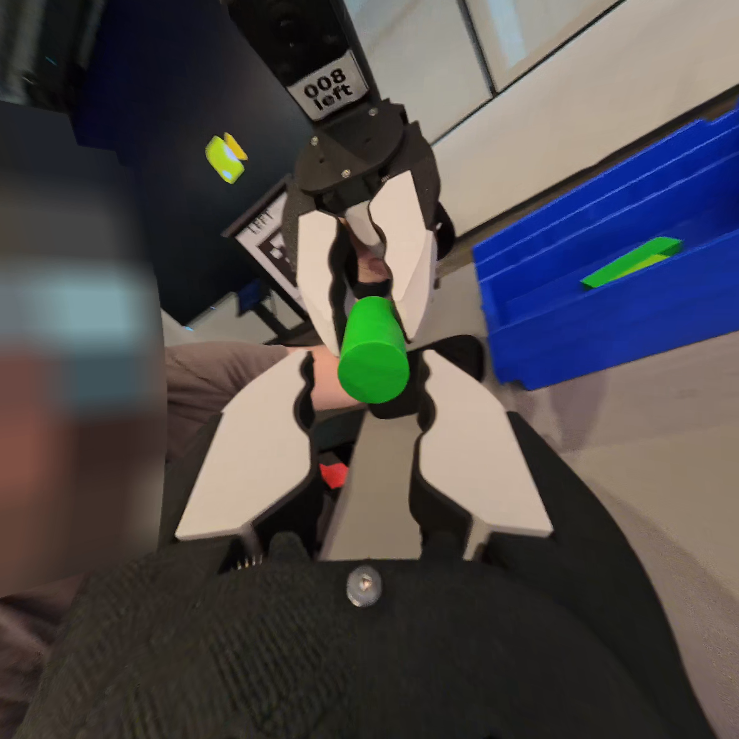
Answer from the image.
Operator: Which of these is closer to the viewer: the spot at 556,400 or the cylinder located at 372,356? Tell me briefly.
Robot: The cylinder located at 372,356 is closer.
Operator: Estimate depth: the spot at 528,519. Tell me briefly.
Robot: Maybe 64 millimeters.
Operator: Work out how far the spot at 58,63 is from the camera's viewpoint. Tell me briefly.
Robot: Its depth is about 1528 millimeters.
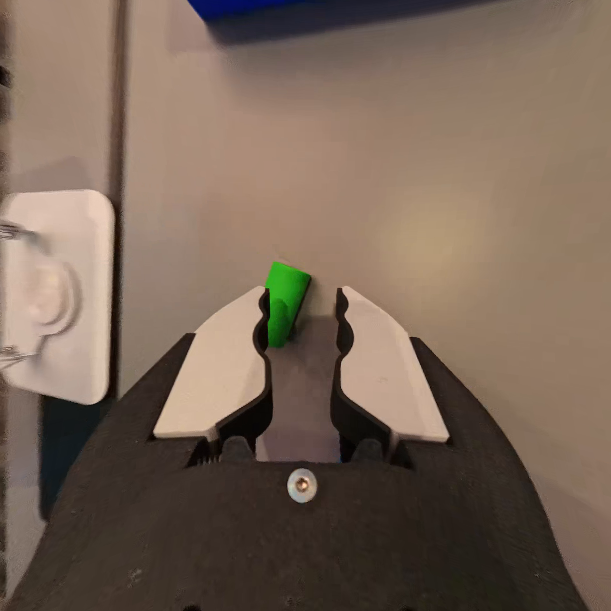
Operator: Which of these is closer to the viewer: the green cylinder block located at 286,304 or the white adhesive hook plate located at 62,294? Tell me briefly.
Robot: The green cylinder block is closer.
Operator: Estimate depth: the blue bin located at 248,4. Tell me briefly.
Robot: Maybe 209 millimeters.
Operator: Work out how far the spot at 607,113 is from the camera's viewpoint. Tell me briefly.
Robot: Its depth is about 157 millimeters.
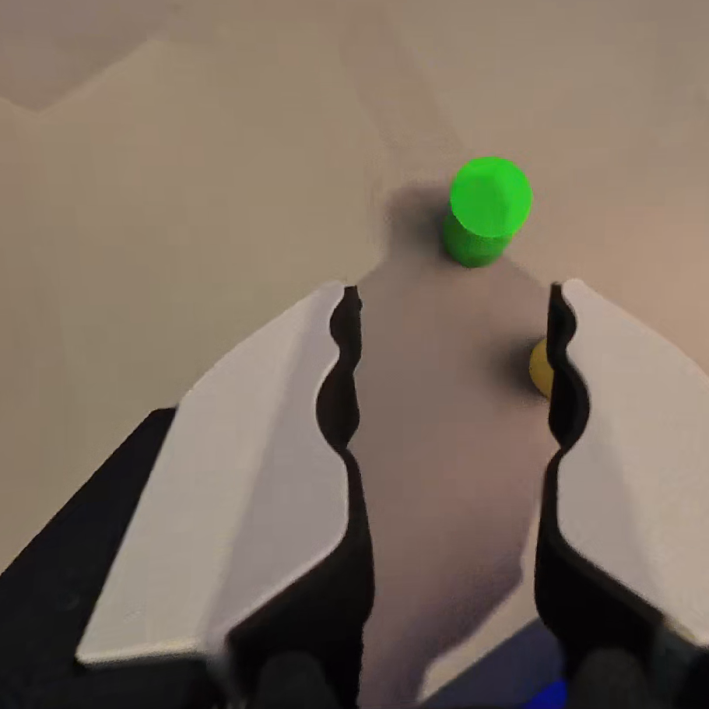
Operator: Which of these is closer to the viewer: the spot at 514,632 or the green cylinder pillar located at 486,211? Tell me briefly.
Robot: The green cylinder pillar located at 486,211 is closer.
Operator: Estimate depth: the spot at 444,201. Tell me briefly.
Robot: Maybe 288 millimeters.
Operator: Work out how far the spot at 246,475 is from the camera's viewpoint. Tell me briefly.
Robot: Its depth is about 87 millimeters.
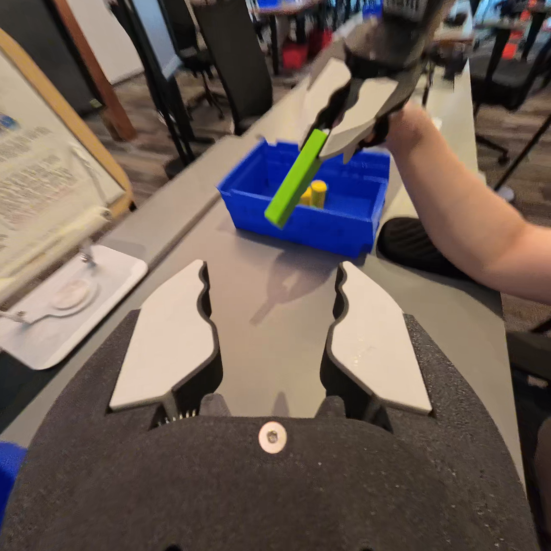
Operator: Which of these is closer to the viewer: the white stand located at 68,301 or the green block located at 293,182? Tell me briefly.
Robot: The green block is closer.
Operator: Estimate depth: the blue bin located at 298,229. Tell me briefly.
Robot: Maybe 426 millimeters.
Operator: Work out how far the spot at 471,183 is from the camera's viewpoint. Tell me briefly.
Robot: Its depth is about 318 millimeters.
